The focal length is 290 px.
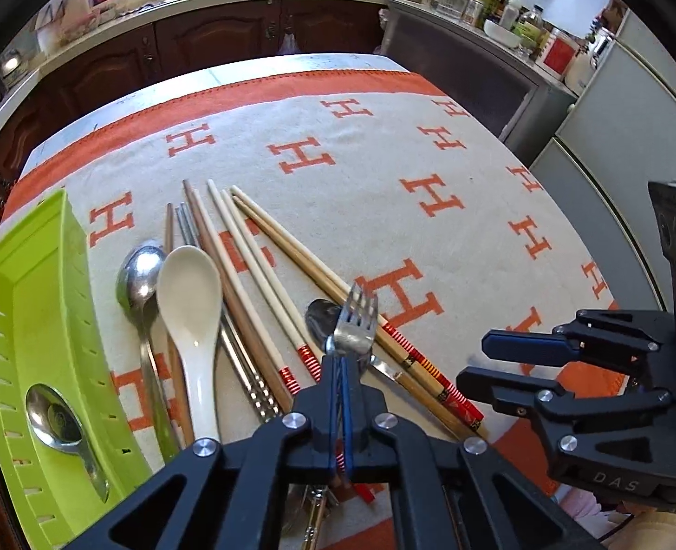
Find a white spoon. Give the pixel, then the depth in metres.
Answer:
(190, 303), 0.146 metres

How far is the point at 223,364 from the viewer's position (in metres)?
0.146

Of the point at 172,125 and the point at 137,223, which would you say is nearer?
the point at 137,223

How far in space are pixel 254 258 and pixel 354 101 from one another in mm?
249

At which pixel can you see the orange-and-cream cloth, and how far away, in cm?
(426, 141), 28.2 cm

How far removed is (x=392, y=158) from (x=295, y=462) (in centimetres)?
25.7

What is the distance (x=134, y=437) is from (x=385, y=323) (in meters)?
0.170

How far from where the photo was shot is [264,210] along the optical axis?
20.1cm

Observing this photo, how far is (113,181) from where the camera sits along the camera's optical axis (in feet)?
0.644

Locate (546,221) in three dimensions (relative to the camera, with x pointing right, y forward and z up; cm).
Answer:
(24.1, 26.3, 6.5)

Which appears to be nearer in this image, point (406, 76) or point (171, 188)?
point (171, 188)

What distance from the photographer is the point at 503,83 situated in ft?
1.630

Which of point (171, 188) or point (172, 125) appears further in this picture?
point (172, 125)

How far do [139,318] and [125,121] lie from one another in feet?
0.916

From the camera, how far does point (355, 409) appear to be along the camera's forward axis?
8.1cm

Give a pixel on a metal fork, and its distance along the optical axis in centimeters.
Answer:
(355, 320), 15.1 centimeters

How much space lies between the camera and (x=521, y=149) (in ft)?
1.832

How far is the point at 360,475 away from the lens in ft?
0.204

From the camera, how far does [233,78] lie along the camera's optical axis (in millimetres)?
311

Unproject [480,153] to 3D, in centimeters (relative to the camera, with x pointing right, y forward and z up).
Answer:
(17.5, 29.7, 15.2)

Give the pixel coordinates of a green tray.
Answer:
(22, 303)
